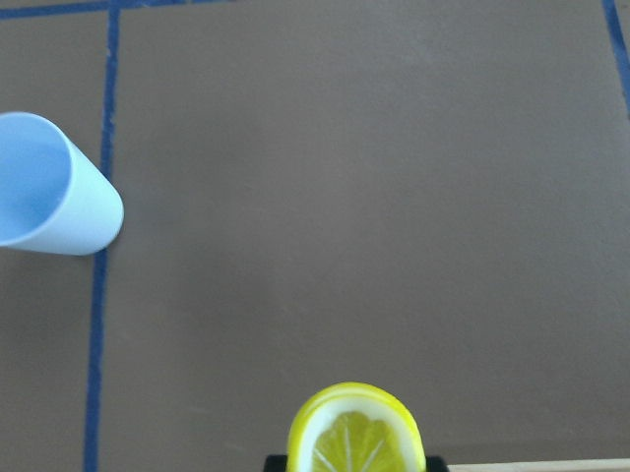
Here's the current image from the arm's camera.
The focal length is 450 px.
Checking: how far is the surface at x=308, y=206 from my camera right now in cm?
=> 33
Give the pixel coordinates of the cup.
=> x=49, y=188
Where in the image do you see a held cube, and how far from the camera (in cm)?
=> not in frame
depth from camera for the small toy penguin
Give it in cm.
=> not in frame
